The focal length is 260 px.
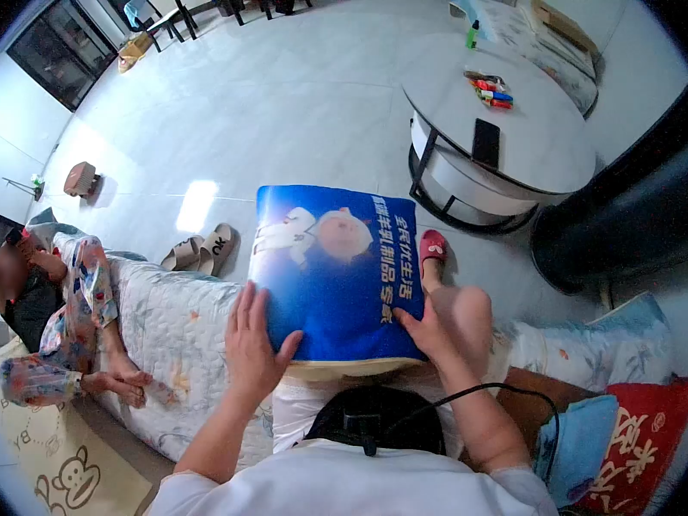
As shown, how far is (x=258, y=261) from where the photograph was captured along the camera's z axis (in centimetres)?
39.3

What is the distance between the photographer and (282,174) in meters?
1.074

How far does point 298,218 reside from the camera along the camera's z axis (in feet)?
1.371

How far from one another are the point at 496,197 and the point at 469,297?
46.6 centimetres

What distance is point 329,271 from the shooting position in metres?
0.379

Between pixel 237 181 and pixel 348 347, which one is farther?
pixel 237 181

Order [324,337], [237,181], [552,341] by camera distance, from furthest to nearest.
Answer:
[237,181] → [552,341] → [324,337]

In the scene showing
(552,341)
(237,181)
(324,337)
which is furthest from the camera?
(237,181)

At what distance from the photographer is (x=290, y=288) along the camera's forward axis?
359 mm

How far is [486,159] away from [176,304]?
861 mm

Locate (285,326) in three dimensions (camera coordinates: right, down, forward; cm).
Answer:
(-7.8, 9.1, 33.8)

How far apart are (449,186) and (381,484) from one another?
825 mm

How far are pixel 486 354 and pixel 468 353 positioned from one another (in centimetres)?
4.8

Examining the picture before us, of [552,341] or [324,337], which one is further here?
[552,341]

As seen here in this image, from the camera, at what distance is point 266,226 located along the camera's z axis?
0.427 metres

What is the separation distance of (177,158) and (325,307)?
1.283 meters

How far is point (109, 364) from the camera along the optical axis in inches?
19.84

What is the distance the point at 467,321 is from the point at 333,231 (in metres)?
0.301

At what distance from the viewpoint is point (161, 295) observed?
569 mm

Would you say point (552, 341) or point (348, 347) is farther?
point (552, 341)

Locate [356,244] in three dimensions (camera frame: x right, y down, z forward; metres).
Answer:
(0.020, -0.022, 0.412)

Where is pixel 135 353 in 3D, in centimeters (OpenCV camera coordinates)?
(-60.1, 27.0, 54.7)

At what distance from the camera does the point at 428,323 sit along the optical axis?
392 millimetres
